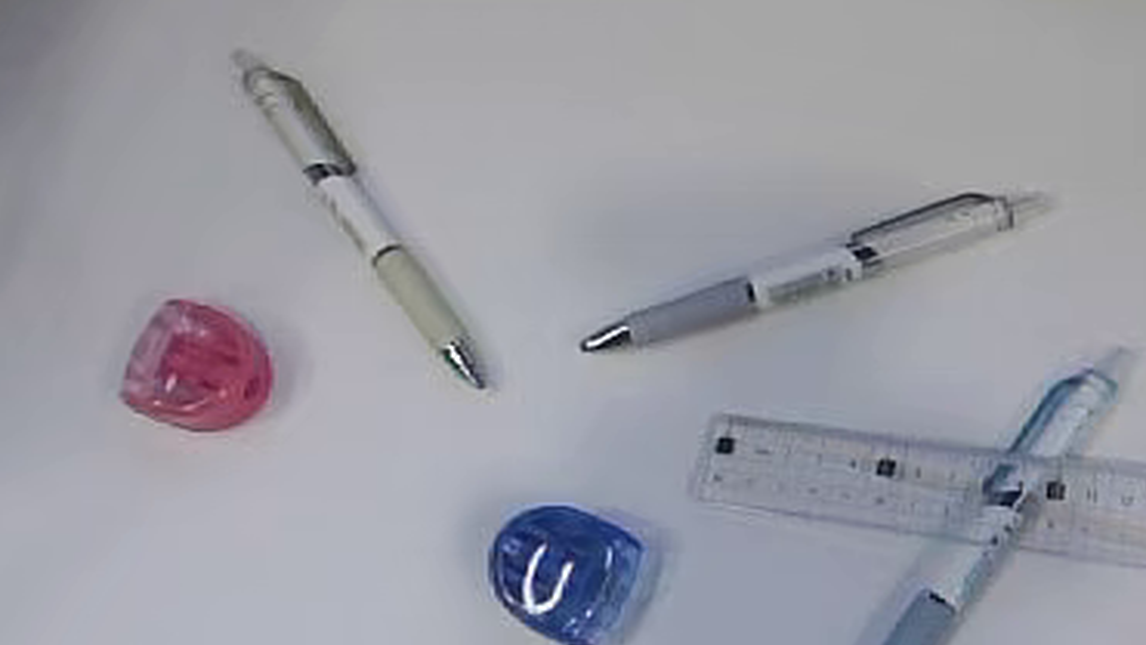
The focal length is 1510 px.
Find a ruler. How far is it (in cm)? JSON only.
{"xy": [1098, 510], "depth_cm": 43.0}
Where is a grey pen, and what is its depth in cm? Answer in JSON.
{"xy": [952, 223], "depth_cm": 46.4}
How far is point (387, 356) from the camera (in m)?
0.475
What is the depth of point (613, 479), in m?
0.456
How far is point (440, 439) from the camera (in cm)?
46.5
